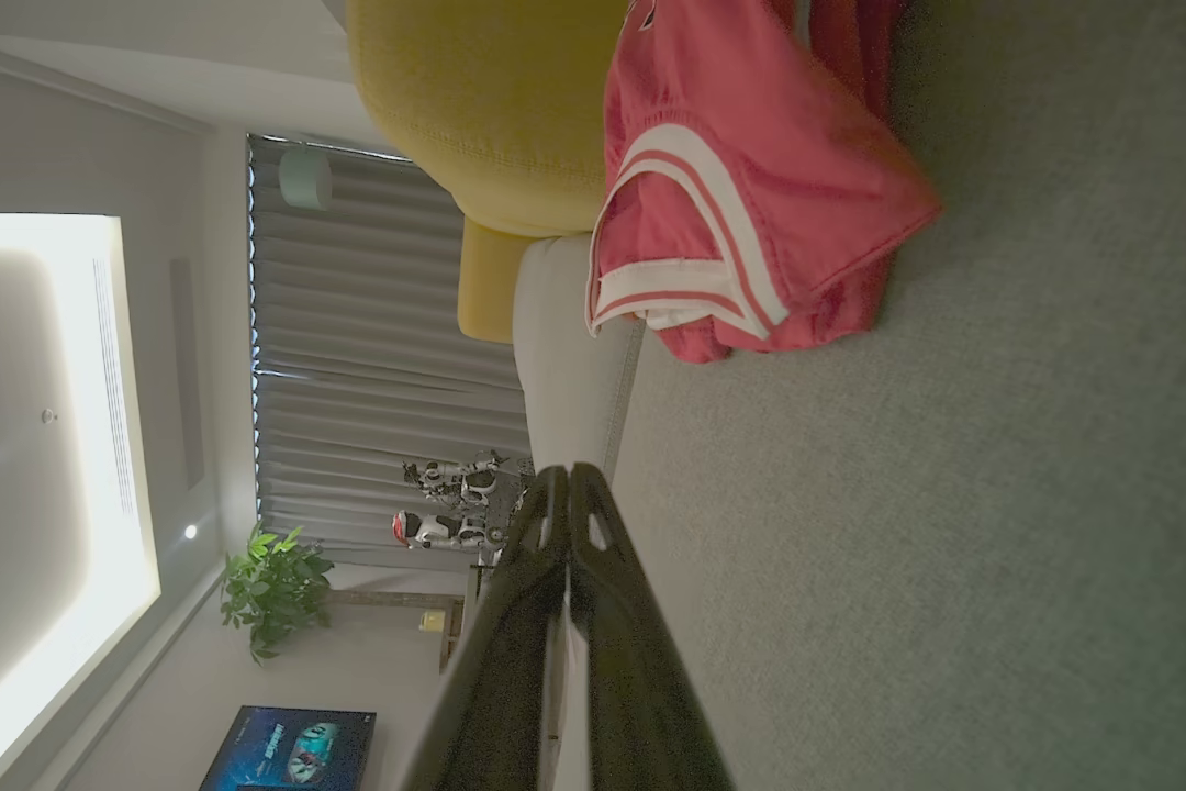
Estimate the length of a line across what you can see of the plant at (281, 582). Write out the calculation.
True size ≈ 71.8 cm
Edges: (233, 624), (317, 553)
Size in pixels = sqrt((317 - 233)^2 + (624 - 553)^2) = 110 px
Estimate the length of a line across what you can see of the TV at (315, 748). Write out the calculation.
True size ≈ 73.3 cm
Edges: (220, 748), (368, 748)
Size in pixels = 368 - 220 = 148 px
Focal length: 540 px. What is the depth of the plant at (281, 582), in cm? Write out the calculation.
Distance = focal length * true size / size in pixels = 540 * 71.8 / 110 = 352.5 cm
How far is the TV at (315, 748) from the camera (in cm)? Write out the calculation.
Distance = focal length * true size / size in pixels = 540 * 73.3 / 148 = 267.4 cm
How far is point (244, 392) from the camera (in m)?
3.85
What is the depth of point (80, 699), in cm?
276.2
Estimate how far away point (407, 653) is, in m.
3.40
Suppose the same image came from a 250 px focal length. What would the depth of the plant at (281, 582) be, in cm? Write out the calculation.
Distance = focal length * true size / size in pixels = 250 * 71.8 / 110 = 163.2 cm
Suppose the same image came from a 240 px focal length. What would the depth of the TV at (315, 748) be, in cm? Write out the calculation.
Distance = focal length * true size / size in pixels = 240 * 73.3 / 148 = 118.9 cm
